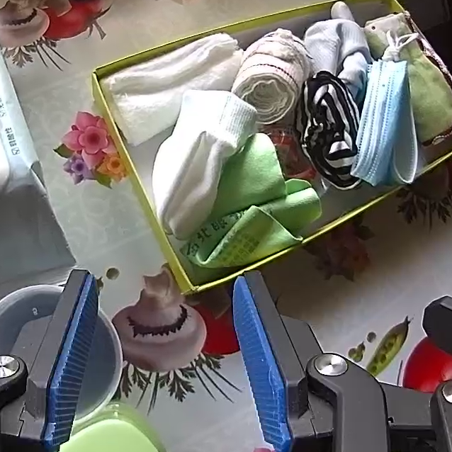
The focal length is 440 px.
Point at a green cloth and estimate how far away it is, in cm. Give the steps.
Pixel: (261, 210)
Opposite edges: (199, 266), (286, 179)
Size in the image = sqrt((286 - 199)^2 + (266 - 179)^2) = 123 px
True size: about 6.9 cm
Depth = focal length * true size / size in the image = 440 * 6.9 / 123 = 24.7 cm
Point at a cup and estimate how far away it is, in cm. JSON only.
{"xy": [32, 302], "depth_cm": 19.5}
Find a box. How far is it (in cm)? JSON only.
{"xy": [339, 203], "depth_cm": 27.1}
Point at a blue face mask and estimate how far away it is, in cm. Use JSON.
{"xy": [386, 133], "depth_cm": 25.2}
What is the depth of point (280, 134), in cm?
27.0
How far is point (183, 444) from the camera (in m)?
0.229
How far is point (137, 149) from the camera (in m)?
0.281
